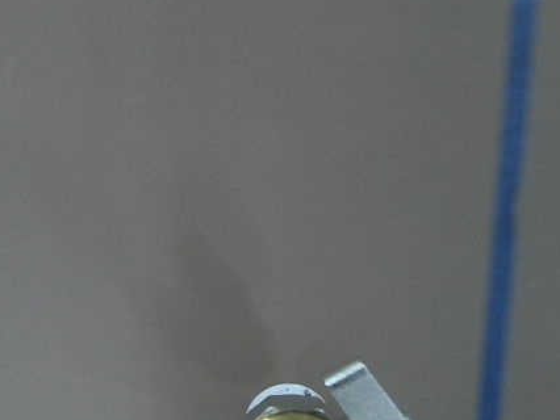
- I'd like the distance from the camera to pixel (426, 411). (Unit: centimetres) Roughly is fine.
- 29 cm.
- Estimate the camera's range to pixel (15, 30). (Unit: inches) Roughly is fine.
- 10 in.
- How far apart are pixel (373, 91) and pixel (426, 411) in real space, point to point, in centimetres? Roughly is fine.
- 15 cm.
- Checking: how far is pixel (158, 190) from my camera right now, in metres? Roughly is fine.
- 0.27 m.
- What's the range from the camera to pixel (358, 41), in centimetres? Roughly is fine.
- 27 cm.
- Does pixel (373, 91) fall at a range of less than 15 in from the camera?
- Yes.
